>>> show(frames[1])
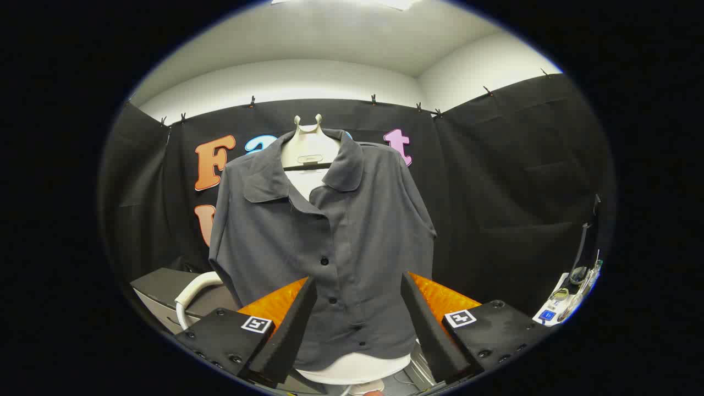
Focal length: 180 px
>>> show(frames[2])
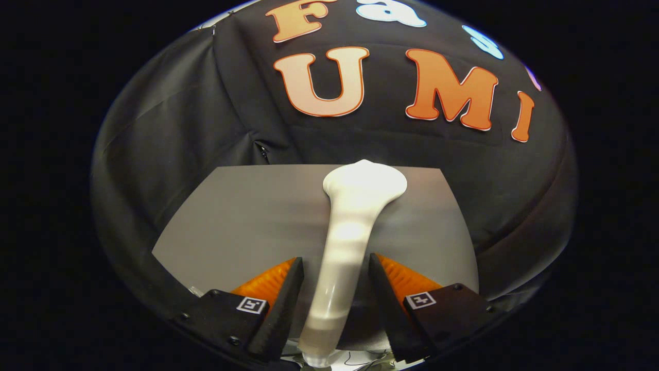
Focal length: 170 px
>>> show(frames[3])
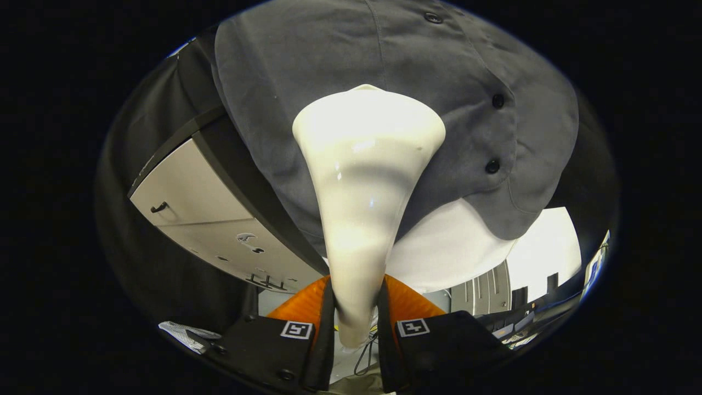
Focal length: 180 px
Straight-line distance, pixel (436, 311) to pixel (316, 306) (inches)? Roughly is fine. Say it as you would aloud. three inches
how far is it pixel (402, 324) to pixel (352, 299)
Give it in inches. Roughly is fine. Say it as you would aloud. two inches
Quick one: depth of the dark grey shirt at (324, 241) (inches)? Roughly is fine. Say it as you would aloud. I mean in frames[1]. twelve inches
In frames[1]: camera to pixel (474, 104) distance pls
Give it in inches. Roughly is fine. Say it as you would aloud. thirty-two inches
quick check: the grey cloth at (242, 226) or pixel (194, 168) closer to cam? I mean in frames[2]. the grey cloth at (242, 226)
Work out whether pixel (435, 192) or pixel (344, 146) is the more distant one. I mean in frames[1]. pixel (435, 192)
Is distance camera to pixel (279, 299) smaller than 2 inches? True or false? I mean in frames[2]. false
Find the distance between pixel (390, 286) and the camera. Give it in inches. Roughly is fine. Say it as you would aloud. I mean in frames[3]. four inches
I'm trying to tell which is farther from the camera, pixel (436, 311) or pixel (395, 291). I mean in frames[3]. pixel (395, 291)
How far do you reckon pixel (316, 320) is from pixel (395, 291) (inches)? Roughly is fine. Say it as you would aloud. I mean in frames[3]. two inches
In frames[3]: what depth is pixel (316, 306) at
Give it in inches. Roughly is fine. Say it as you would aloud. three inches
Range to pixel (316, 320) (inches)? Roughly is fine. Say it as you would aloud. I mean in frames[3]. three inches
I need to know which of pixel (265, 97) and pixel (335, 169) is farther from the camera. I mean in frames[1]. pixel (265, 97)
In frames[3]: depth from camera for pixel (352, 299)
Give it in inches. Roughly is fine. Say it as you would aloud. four inches
